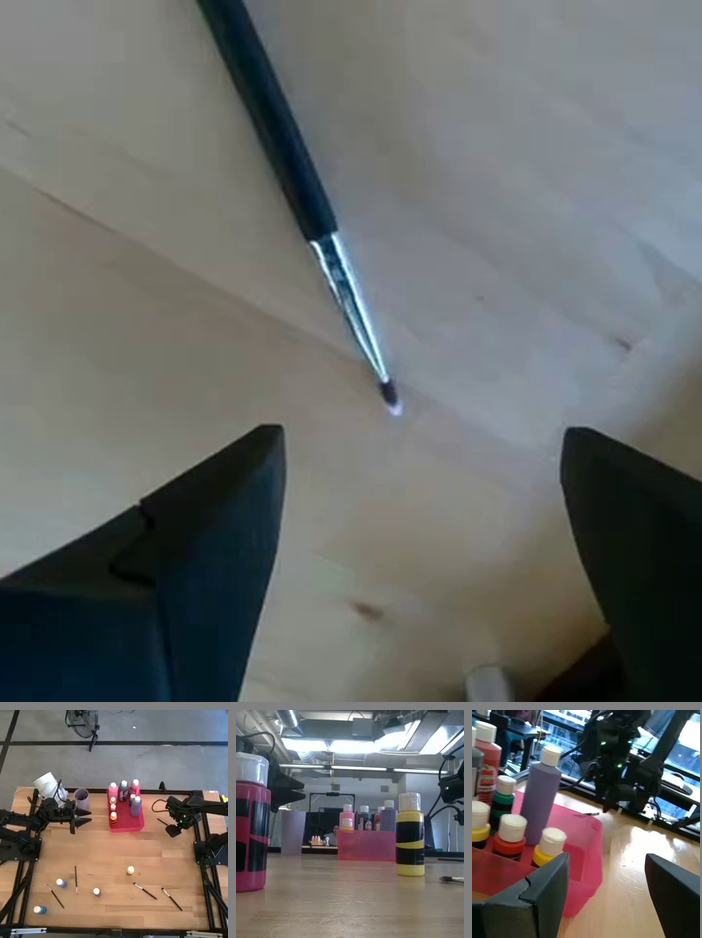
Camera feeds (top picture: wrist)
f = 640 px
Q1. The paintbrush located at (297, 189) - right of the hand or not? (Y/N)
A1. N

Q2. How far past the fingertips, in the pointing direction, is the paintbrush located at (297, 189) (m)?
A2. Approximately 0.011 m

